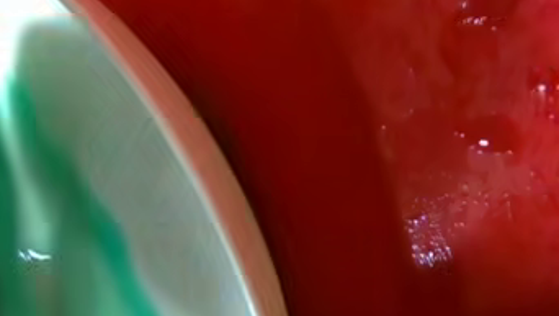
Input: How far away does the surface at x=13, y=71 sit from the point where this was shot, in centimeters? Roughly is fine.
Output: Estimated at 10 cm.
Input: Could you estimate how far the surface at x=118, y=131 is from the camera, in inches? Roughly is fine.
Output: It's 4 in away.
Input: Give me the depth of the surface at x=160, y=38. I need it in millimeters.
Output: Maybe 102 mm.
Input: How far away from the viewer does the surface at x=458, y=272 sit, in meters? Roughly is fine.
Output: About 0.07 m.
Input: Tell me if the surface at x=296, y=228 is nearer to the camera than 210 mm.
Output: yes
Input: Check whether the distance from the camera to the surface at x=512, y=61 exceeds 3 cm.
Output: yes
